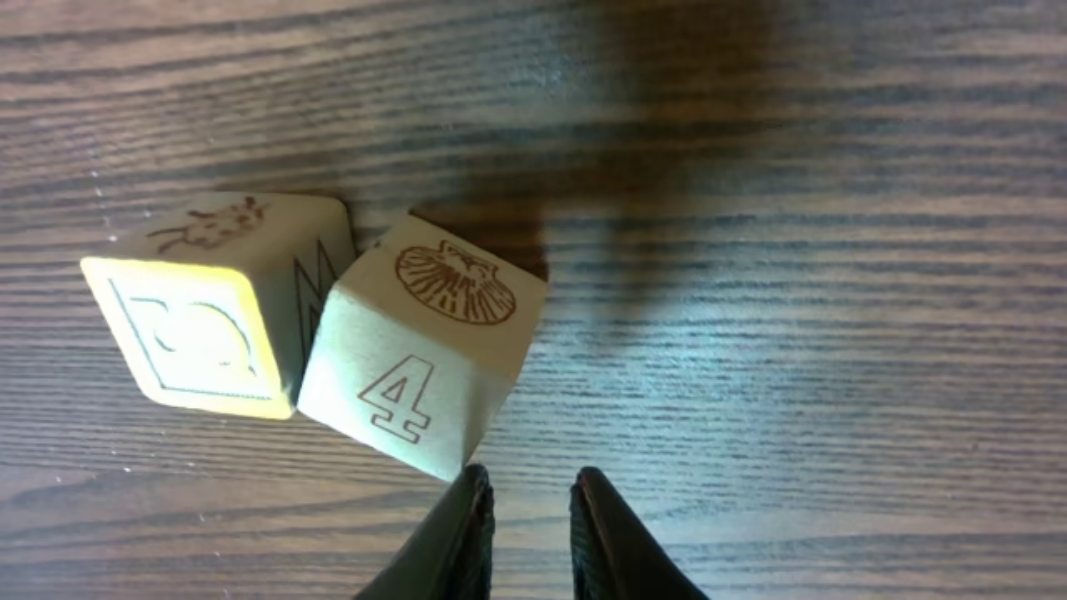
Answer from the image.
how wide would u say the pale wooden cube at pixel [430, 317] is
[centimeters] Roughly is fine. Around 3 cm
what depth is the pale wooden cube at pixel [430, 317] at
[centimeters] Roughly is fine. Around 8 cm
